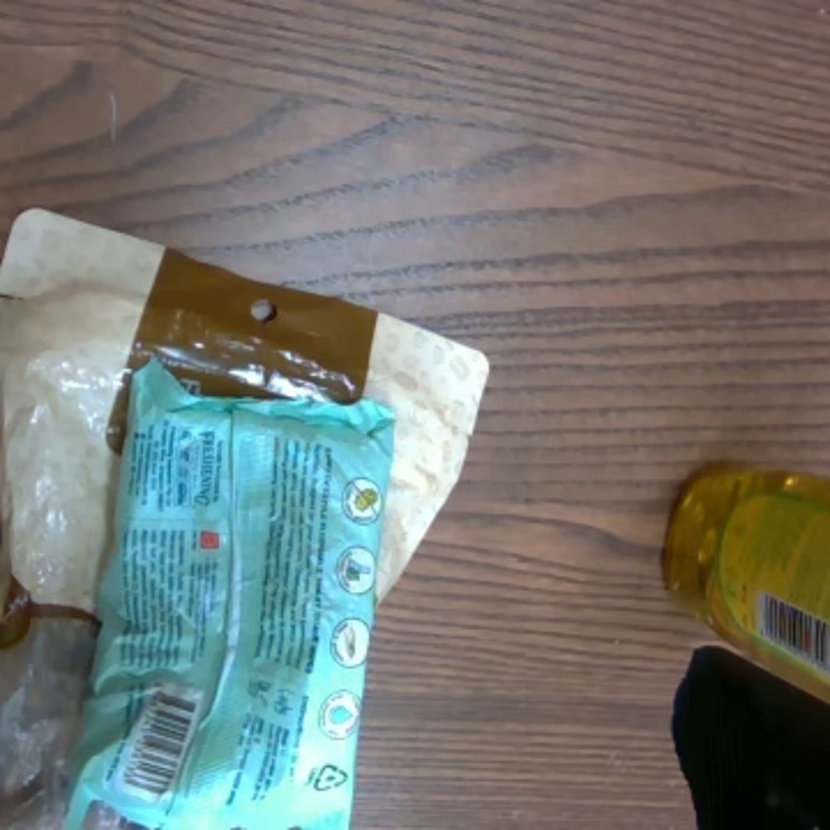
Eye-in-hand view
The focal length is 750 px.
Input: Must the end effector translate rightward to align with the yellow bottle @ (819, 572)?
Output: Yes.
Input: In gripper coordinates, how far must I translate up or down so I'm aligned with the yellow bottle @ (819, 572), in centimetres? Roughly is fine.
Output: Down 7 cm.
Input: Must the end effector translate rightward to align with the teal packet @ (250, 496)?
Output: No.
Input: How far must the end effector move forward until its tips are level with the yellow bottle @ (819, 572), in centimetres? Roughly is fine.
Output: 11 cm.
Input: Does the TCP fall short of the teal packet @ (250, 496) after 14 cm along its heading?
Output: No.
